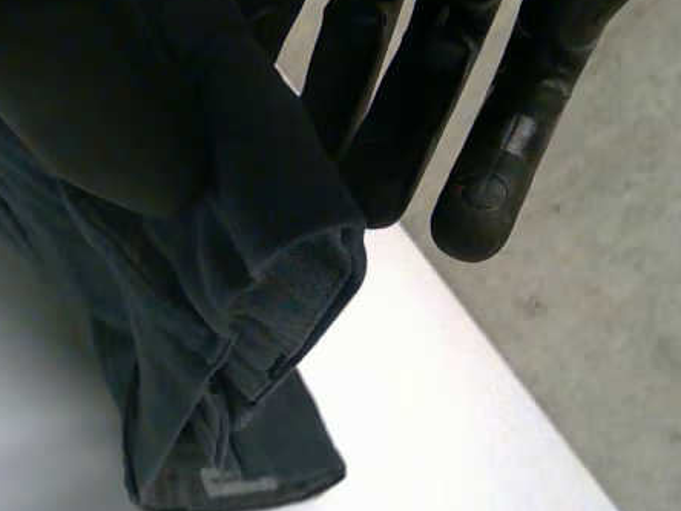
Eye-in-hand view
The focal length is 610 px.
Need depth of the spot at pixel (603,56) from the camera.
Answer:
69.6 centimeters
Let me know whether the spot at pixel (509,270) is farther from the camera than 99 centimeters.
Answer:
No
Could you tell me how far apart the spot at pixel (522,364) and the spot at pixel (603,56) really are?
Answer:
37.5 centimeters
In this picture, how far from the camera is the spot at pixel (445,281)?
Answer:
81.7 centimeters
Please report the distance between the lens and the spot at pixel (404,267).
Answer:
77.6 centimeters
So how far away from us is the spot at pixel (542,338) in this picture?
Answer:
76.6 centimeters
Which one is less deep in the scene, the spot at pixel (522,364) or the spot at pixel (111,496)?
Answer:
The spot at pixel (111,496)
